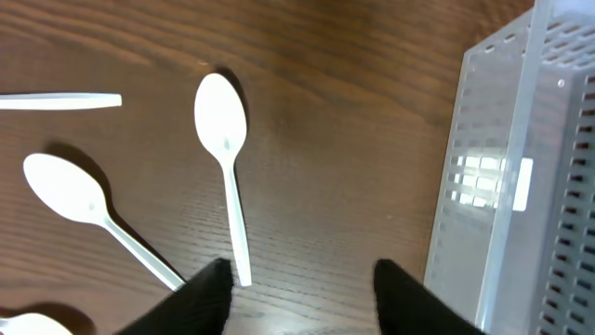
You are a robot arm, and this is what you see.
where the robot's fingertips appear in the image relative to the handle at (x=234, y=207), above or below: below
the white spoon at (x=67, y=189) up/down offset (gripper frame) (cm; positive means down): 4.0
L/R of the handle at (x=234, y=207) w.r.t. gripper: left
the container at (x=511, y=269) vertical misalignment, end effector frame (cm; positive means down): 12.5
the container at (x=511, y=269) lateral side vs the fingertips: right
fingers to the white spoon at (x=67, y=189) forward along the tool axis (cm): 12.2
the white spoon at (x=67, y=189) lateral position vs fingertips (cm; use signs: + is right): -17.4
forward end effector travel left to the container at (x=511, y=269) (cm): 12.8
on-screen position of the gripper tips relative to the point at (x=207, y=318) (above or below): above
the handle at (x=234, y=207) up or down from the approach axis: down
